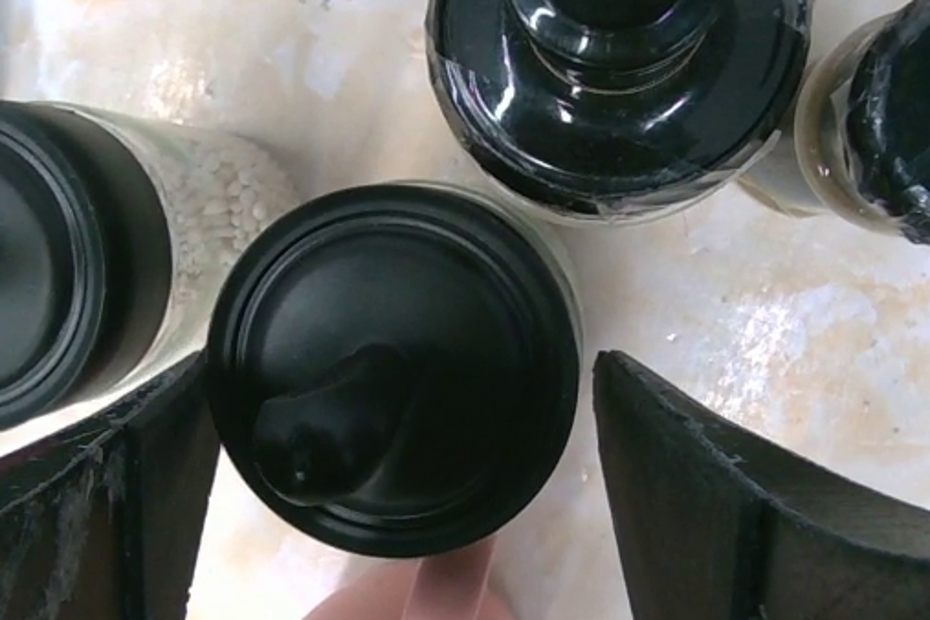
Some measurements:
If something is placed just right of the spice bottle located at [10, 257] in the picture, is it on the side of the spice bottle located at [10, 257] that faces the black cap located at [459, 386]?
Yes
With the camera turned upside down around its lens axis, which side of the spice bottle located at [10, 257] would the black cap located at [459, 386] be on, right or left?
Left
